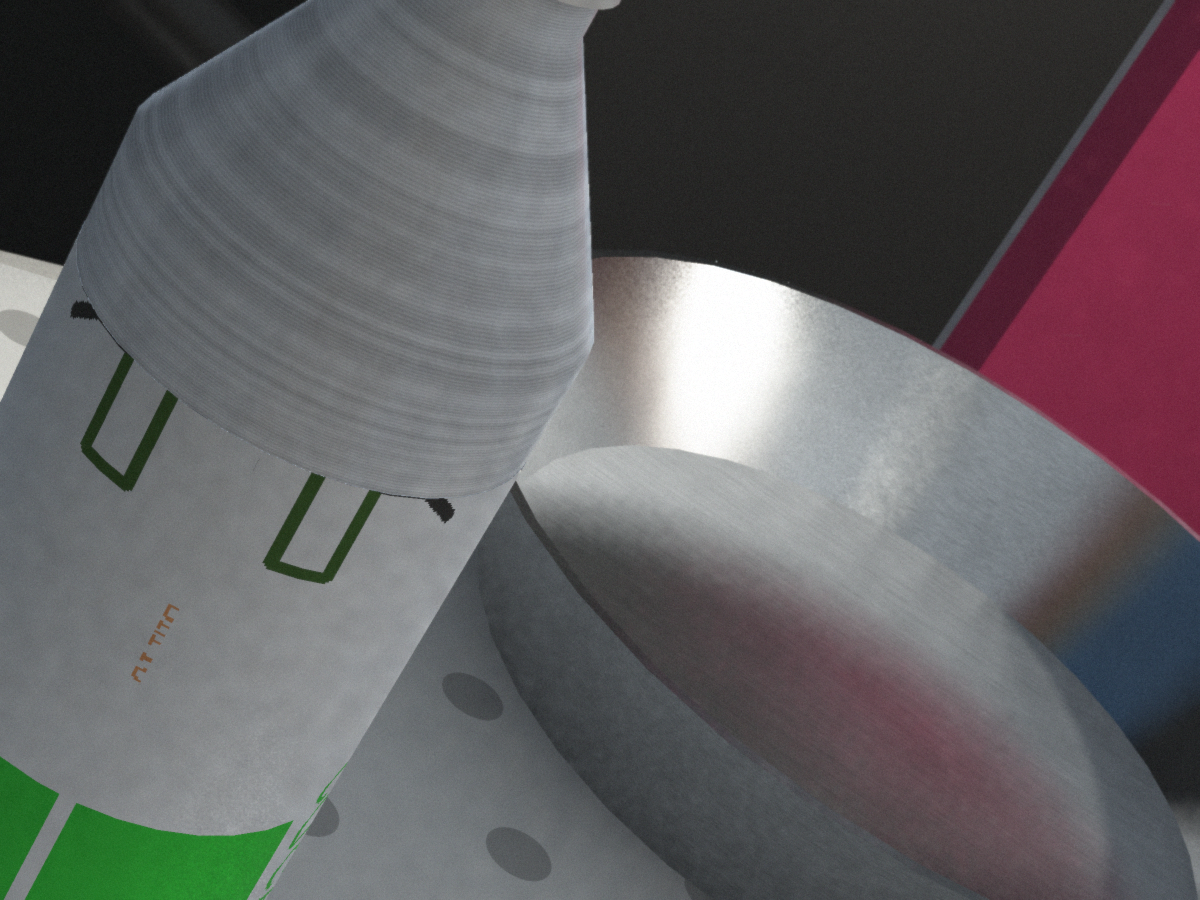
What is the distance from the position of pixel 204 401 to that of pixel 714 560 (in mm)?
293

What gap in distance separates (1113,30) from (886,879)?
621 mm

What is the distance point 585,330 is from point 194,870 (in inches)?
3.85

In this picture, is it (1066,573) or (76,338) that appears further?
(1066,573)

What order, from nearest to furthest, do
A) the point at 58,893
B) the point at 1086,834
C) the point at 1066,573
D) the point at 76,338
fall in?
the point at 76,338 < the point at 58,893 < the point at 1086,834 < the point at 1066,573

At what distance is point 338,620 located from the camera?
337 millimetres

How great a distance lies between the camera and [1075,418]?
1721 mm

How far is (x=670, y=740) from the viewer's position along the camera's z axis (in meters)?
0.469

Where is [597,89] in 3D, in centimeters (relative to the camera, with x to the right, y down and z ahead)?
(-0.1, -13.6, 94.0)

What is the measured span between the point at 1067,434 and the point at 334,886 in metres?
0.290

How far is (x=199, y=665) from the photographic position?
1.101 feet

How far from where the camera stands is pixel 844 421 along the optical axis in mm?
656

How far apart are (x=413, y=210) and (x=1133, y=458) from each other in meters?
1.510

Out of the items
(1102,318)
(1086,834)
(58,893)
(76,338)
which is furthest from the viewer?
(1102,318)

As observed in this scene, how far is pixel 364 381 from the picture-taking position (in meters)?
0.314

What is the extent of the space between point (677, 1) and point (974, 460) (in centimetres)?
32.4

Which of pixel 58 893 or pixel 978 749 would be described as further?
pixel 978 749

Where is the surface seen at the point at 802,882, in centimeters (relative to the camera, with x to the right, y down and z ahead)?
(3.8, 8.2, 47.1)

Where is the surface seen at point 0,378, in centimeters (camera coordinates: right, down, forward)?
(-12.5, -1.5, 51.8)

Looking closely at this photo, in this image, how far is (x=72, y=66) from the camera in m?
0.862

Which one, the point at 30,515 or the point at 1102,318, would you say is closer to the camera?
the point at 30,515

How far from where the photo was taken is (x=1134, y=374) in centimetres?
171.3

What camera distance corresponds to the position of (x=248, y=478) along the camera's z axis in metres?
0.321
